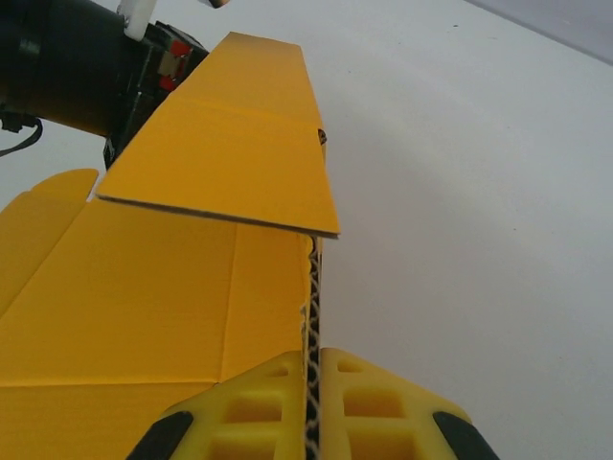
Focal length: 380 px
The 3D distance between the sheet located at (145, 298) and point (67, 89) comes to 12.3 centimeters.
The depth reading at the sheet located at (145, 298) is 22.3 centimeters.
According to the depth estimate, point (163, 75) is 16.3 centimeters from the camera.
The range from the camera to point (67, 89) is 14.6 centimeters.
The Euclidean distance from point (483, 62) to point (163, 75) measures 35.3 centimeters.
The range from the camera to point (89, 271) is 22.9 centimeters.
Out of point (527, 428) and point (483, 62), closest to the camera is point (527, 428).
